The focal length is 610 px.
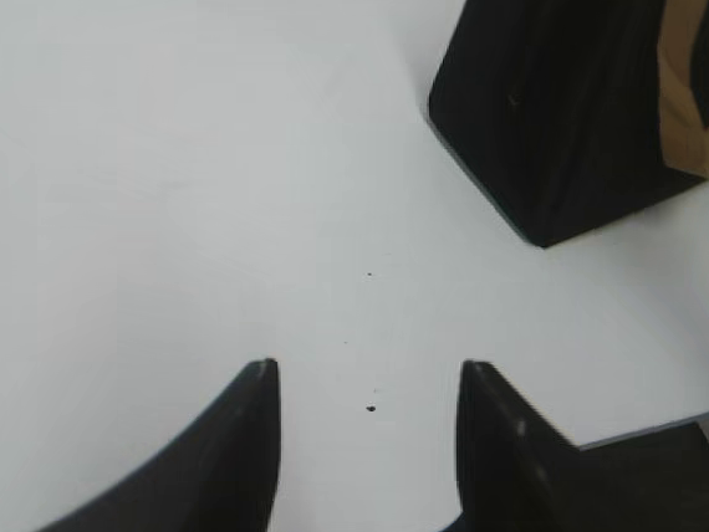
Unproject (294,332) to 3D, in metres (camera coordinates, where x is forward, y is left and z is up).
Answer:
(0.361, 0.036, -0.039)

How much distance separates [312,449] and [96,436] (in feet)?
0.36

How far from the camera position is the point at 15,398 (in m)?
0.32

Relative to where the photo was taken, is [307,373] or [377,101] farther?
[377,101]

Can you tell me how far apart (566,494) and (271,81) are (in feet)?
1.51

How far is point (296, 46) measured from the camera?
20.52 inches

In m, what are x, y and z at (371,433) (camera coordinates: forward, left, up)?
(0.335, -0.009, -0.091)

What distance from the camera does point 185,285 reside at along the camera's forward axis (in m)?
0.37

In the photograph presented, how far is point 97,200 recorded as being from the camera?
0.40 meters

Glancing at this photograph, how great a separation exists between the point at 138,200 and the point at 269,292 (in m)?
0.11

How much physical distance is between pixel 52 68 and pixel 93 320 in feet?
0.77

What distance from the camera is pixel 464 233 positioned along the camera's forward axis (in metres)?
0.41

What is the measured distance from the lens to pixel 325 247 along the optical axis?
39.7cm

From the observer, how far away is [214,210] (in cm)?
40.6

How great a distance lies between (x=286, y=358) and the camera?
353 millimetres

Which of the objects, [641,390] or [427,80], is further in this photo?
[427,80]

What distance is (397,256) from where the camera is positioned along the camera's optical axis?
397 millimetres

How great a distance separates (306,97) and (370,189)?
0.11m

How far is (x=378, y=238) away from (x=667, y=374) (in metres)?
0.19

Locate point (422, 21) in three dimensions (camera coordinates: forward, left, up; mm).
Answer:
(559, -63, 226)

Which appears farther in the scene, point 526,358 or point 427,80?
point 427,80
